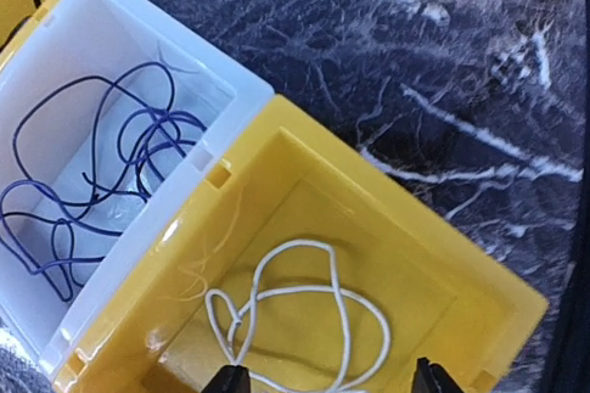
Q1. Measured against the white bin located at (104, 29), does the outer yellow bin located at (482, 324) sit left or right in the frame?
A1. right

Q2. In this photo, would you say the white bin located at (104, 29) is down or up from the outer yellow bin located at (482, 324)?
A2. up

